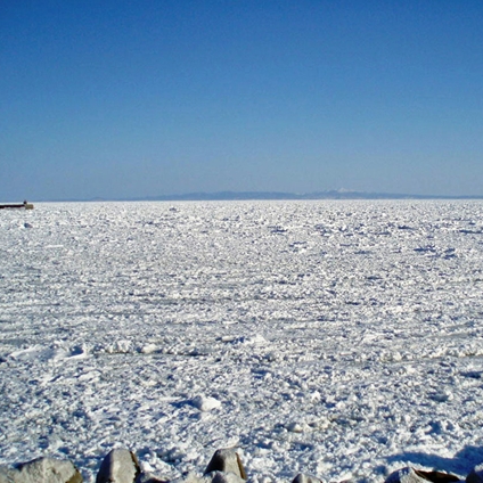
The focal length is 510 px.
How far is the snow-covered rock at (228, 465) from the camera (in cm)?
258.8
